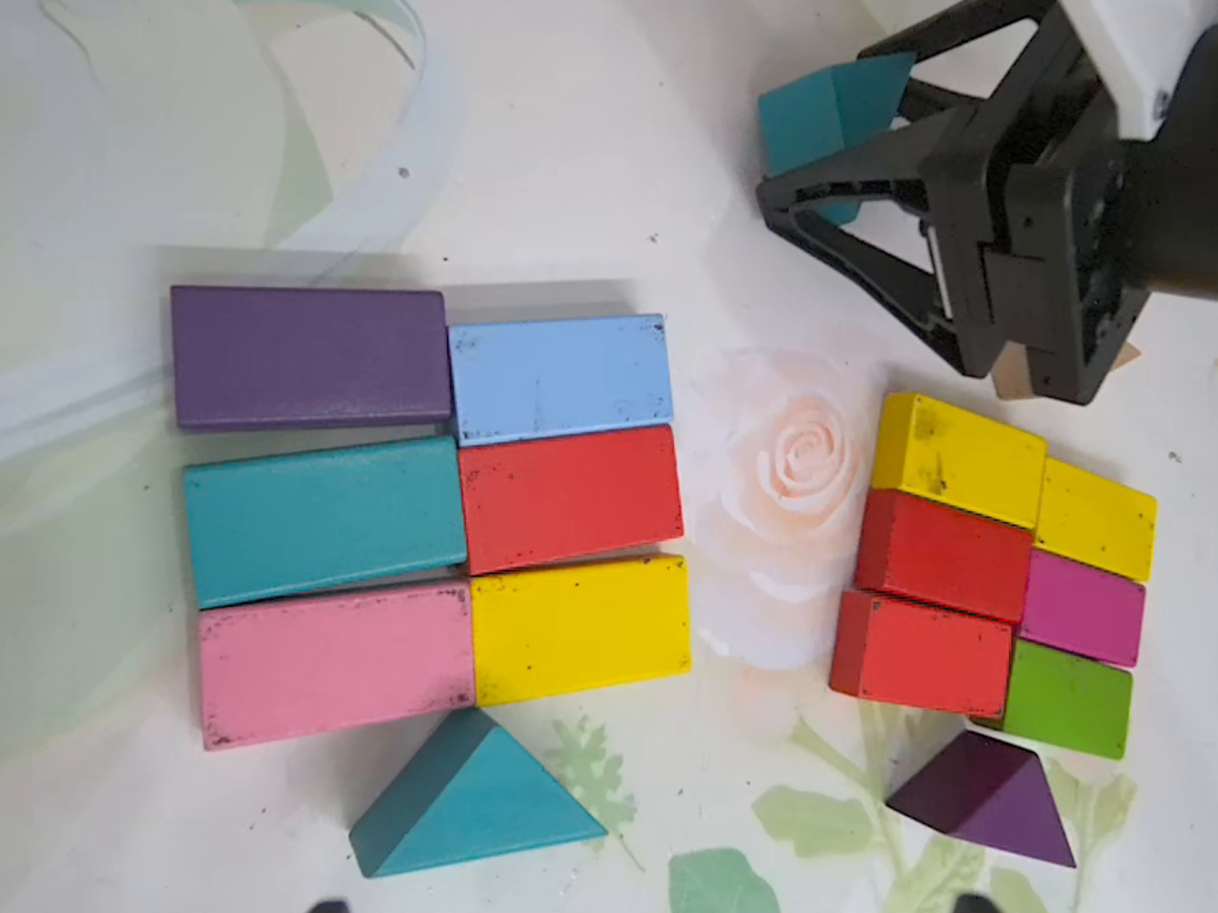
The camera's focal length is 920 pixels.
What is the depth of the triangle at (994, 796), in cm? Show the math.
True span ≈ 3.2 cm
Opposite edges: (977, 844), (1013, 744)
Apparent span = sqrt((1013 - 977)^2 + (844 - 744)^2) = 106 px
Depth = focal length * true span / apparent span = 920 * 3.2 / 106 = 27.8 cm
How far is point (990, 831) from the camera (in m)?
0.279
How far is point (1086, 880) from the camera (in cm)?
33.6
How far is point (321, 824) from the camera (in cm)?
22.1
